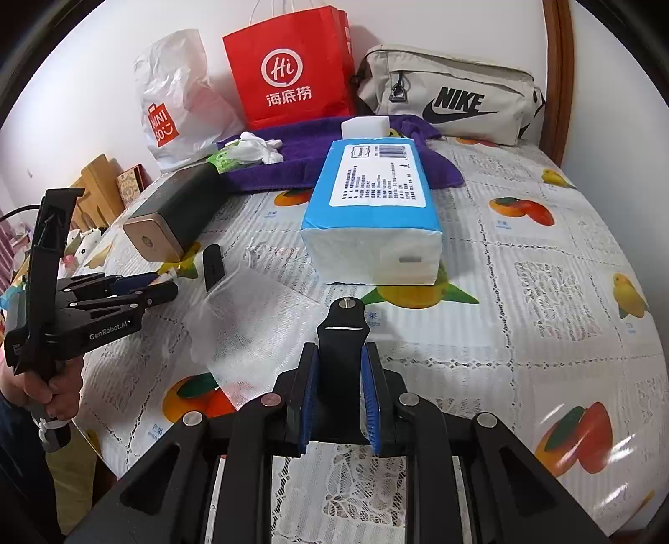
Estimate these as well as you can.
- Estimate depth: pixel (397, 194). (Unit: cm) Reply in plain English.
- The depth of pixel (397, 194) is 16.4 centimeters.
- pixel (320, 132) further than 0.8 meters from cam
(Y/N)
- N
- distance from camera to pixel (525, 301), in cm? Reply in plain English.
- Pixel (525, 301) sits 15.9 centimeters from the camera.
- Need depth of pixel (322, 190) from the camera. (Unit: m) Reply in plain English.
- From the lens, pixel (322, 190) is about 0.182 meters away.
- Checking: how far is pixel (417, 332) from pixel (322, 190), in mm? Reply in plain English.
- From pixel (417, 332) to pixel (322, 190) it is 121 millimeters.
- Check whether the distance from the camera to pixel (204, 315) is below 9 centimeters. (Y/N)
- N
